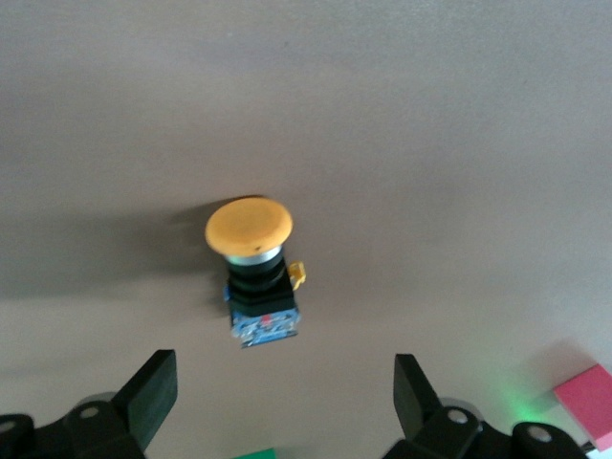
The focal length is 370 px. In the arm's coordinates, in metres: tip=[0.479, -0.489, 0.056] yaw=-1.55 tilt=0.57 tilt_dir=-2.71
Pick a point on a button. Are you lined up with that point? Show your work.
Button: at (250, 229)
Going straight down, the gripper lands at: (271, 314)
Gap right in the picture ~ -0.005 m
Gap up in the picture ~ 0.052 m
Picture right, in the arm's axes = (cos(yaw), sin(yaw)) = (cos(-1.55), sin(-1.55)) = (0.021, -1.000)
Picture up, in the arm's axes = (-sin(yaw), cos(yaw)) = (1.000, 0.021)
Move = gap right * picture right + gap up * picture up = -0.005 * (0.021, -1.000) + 0.052 * (1.000, 0.021) = (0.052, 0.006) m
New position = tip + move = (0.479, -0.489) + (0.052, 0.006) = (0.531, -0.483) m
Length of the move = sqrt(0.052**2 + 0.006**2) = 0.052 m
Lined up (within 0.02 m)? 0.052 >= 0.02, so no
